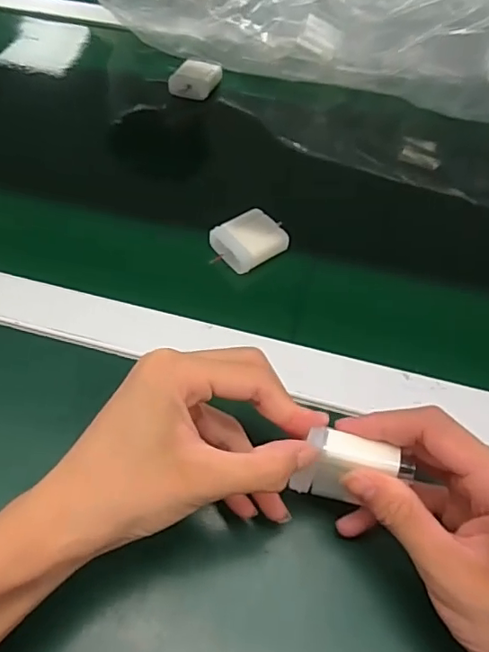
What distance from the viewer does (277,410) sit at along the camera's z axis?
260 mm

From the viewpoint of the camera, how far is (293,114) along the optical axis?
2.005 ft

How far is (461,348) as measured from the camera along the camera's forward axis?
0.688m

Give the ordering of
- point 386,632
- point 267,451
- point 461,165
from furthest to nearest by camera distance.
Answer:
point 461,165 → point 386,632 → point 267,451

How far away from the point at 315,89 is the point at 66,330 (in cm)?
40.5

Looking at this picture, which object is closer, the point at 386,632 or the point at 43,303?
the point at 386,632

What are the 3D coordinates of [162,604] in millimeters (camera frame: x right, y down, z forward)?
(-42, 141, 275)

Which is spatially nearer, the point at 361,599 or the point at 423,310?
the point at 361,599

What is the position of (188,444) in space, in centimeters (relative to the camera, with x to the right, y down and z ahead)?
(-2.5, 5.2, 23.9)

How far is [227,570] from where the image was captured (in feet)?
0.947

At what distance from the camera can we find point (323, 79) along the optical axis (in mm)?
562

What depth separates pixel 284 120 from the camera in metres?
0.614

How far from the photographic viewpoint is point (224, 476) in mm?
240

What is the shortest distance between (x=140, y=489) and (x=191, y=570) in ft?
0.285

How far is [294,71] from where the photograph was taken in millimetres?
571

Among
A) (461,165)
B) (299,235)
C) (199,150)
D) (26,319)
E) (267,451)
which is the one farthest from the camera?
(199,150)

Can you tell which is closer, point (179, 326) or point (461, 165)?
point (179, 326)

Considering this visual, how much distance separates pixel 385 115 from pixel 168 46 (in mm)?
260

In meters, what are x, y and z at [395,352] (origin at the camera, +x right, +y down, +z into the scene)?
(0.193, 0.033, 0.704)

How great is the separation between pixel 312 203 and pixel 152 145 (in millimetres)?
447

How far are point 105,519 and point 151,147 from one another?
3.134 feet

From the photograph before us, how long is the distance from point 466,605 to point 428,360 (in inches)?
19.39

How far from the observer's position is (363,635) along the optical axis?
0.277 metres
